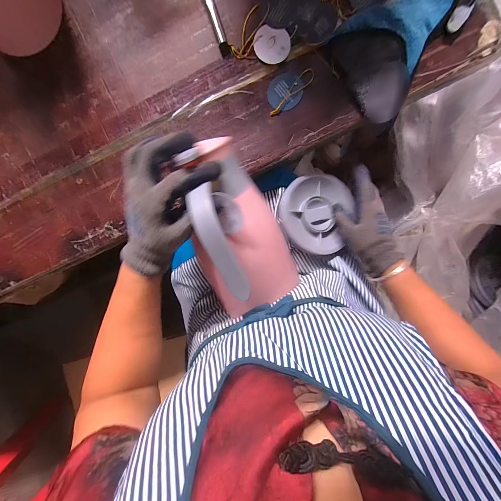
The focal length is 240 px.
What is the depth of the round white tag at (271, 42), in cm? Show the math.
Edge pixels: (267, 24), (267, 64)
Actual size ≈ 5.7 cm
Size in pixels = 64 − 24 = 40 px
Distance = focal length × actual size ÷ size in pixels = 240 × 5.7 ÷ 40 = 34.2 cm
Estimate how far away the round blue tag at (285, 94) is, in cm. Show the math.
Edge pixels: (285, 72), (285, 111)
Actual size ≈ 5.6 cm
Size in pixels = 111 − 72 = 39 px
Distance = focal length × actual size ÷ size in pixels = 240 × 5.6 ÷ 39 = 34.5 cm
